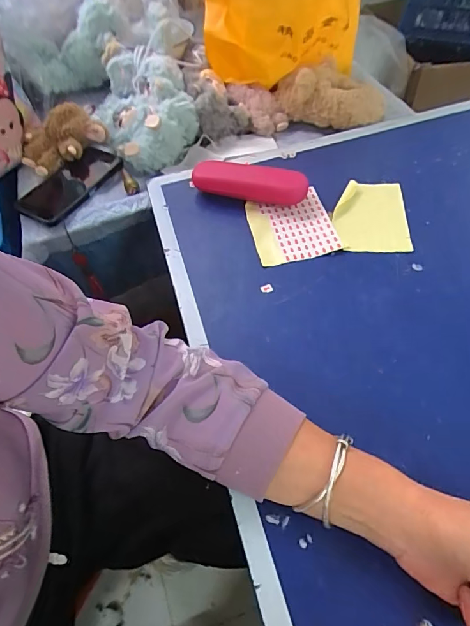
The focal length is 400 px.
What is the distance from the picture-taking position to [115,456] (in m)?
0.45

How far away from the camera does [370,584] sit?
0.973 feet

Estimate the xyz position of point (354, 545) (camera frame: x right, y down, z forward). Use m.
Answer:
(0.092, 0.180, 0.310)

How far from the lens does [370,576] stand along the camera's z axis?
299mm

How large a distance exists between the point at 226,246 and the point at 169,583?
0.66 meters

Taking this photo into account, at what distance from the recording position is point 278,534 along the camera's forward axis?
1.054 feet

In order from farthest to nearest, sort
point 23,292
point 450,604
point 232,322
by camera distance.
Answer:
point 232,322 > point 450,604 > point 23,292

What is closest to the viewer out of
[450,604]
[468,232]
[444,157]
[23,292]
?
[23,292]

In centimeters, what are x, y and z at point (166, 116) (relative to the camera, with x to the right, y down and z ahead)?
(-9.8, -28.2, 57.6)

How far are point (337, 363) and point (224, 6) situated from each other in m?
0.55

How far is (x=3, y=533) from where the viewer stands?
0.893ft

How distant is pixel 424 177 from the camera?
0.55 m

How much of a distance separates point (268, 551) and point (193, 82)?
0.63 metres

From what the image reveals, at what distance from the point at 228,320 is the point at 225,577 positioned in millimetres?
588

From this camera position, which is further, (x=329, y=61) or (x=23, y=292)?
(x=329, y=61)

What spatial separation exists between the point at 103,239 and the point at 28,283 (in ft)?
1.14

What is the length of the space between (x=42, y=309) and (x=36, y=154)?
462 millimetres

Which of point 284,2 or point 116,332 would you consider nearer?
point 116,332

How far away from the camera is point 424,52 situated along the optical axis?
46.83 inches

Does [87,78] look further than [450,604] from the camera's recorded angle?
Yes

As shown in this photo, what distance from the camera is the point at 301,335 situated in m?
0.42

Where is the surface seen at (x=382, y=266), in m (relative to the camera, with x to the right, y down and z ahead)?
(0.170, -0.054, 0.466)

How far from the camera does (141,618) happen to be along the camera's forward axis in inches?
28.76
